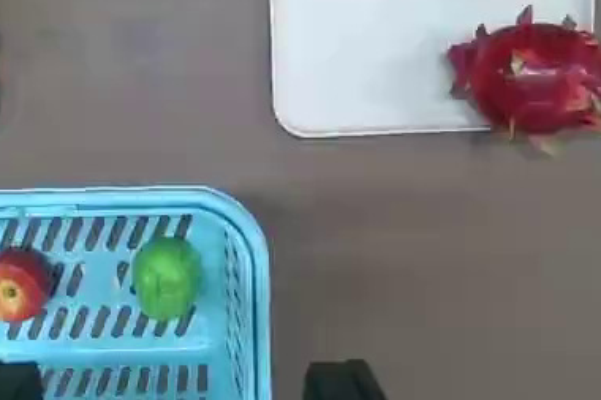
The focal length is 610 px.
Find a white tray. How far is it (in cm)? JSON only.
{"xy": [358, 48], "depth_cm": 58.6}
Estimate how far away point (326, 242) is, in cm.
61.4
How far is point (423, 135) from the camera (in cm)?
59.8
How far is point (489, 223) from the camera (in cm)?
61.0
